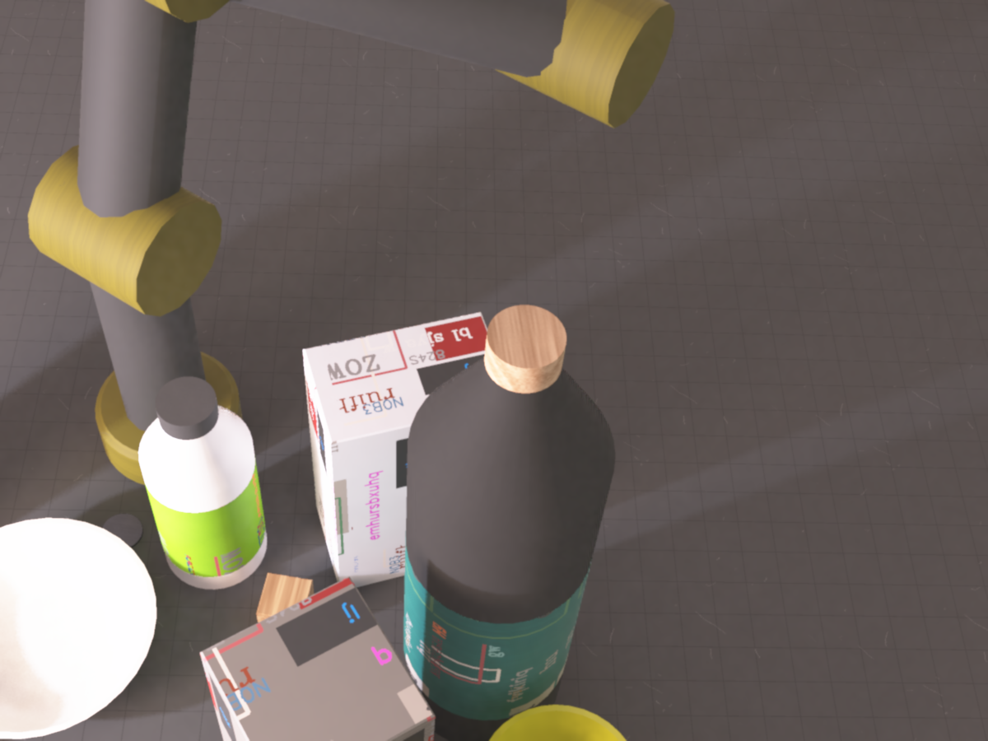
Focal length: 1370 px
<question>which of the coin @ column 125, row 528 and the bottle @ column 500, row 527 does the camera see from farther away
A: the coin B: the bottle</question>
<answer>A</answer>
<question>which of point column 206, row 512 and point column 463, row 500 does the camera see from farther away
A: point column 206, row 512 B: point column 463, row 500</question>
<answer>A</answer>
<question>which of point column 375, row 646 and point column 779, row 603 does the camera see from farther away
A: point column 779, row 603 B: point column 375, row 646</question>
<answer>A</answer>
